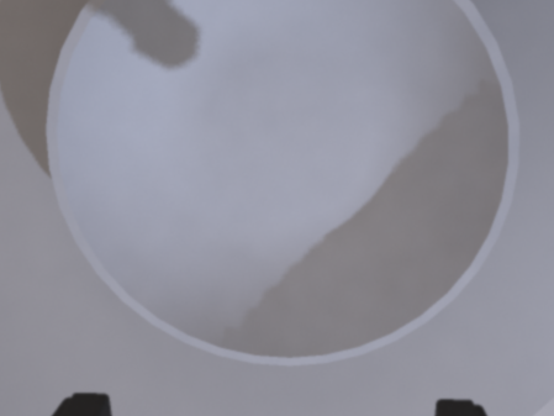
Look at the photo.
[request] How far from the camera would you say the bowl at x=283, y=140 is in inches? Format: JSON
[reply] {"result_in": 8.6}
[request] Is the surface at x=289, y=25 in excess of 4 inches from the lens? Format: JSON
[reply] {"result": true}
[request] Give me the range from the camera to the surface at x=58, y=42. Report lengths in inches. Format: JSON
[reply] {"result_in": 8.6}
